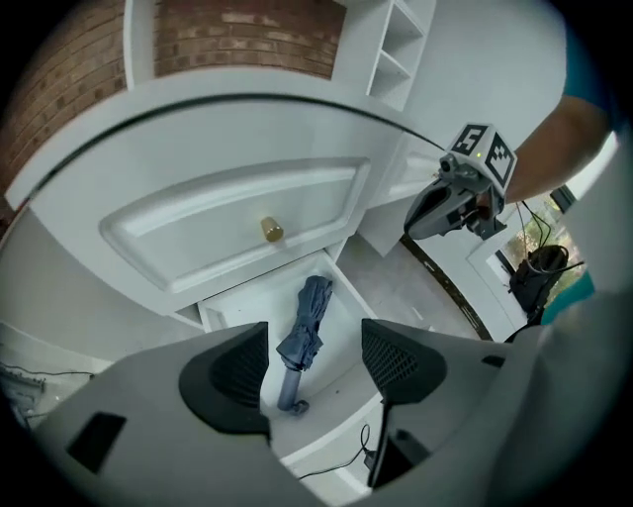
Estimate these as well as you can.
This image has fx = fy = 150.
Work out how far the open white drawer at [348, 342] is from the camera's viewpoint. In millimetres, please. ~361mm
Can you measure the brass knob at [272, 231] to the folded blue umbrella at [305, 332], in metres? ~0.234m
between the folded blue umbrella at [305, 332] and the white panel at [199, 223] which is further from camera the folded blue umbrella
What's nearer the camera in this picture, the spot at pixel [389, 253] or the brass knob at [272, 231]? the brass knob at [272, 231]
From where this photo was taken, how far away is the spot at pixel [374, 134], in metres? ~0.144m
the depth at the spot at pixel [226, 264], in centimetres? ~17.6cm
